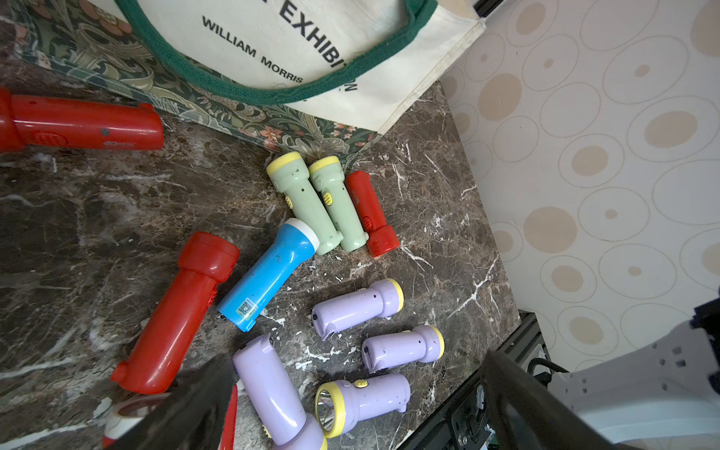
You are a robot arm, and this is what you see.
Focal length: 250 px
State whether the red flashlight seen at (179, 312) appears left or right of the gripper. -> left
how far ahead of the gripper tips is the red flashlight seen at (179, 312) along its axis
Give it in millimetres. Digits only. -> 92
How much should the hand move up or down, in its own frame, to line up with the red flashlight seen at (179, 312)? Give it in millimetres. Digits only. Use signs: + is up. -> -65
